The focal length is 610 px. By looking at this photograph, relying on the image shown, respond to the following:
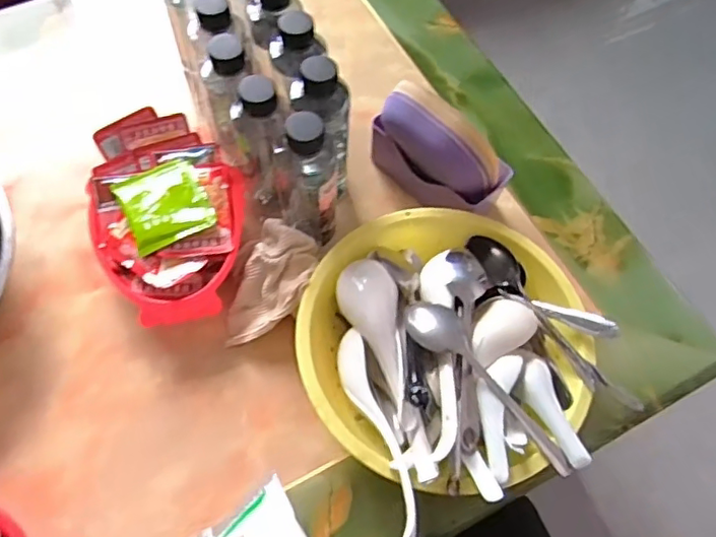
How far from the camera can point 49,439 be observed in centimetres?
53.1

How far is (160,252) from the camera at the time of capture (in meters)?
0.563

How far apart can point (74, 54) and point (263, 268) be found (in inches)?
16.64

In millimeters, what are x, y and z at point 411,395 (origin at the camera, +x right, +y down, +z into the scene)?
(41, 97, 467)

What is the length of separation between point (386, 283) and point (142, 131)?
0.297 metres

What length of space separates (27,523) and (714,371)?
63.6cm

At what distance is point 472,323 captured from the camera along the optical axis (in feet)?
1.724

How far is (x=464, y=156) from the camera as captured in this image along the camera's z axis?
55.4cm

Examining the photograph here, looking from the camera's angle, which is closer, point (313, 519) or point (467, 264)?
point (313, 519)

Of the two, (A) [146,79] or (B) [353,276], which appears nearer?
(B) [353,276]

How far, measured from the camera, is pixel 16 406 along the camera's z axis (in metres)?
0.541

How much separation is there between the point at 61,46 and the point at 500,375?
66.3 centimetres

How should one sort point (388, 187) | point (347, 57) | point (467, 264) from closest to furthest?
point (467, 264) → point (388, 187) → point (347, 57)

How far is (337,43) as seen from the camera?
2.460 ft

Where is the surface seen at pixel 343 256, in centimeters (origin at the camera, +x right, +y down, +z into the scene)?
(-1.3, -1.1, 56.4)

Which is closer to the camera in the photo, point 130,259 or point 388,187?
point 130,259

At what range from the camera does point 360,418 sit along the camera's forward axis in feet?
1.697

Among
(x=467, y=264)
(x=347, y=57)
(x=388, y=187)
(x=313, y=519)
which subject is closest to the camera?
(x=313, y=519)

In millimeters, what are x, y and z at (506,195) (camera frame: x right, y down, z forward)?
(163, -81, 673)

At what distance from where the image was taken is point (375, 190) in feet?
2.216

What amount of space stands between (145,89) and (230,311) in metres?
0.351

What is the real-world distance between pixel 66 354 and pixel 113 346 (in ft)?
0.142

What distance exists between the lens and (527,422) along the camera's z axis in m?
0.490
